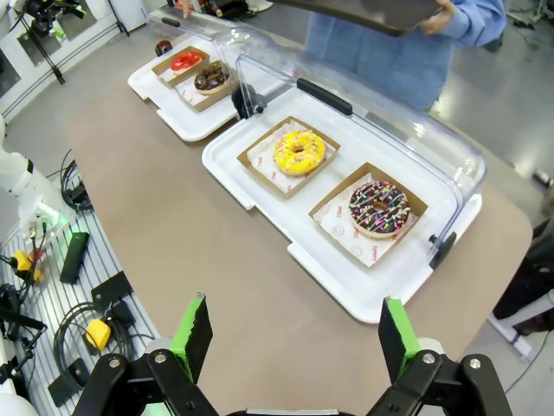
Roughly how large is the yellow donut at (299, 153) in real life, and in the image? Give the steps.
Actual size ≈ 9.1 cm
Edge pixels: (273, 153), (324, 153)
Size in pixels = 324 − 273 = 51 px
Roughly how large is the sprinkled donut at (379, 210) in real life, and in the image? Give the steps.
Actual size ≈ 9.2 cm
Edge pixels: (350, 198), (406, 219)
Size in pixels = √((406 − 350)² + (219 − 198)²) = 60 px
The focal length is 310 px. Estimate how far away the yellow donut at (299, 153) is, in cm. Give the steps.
Distance from the camera = focal length × actual size ÷ size in pixels = 310 × 9.1 ÷ 51 = 55.3 cm
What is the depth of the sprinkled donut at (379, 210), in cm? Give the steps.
Distance from the camera = focal length × actual size ÷ size in pixels = 310 × 9.2 ÷ 60 = 47.5 cm
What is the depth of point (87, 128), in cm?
78.5
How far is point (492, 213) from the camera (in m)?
0.46
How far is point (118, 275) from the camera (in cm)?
67.7
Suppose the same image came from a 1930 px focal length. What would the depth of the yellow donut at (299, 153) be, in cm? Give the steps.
Distance from the camera = focal length × actual size ÷ size in pixels = 1930 × 9.1 ÷ 51 = 344.4 cm
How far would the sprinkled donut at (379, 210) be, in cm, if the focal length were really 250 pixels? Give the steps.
Distance from the camera = focal length × actual size ÷ size in pixels = 250 × 9.2 ÷ 60 = 38.3 cm
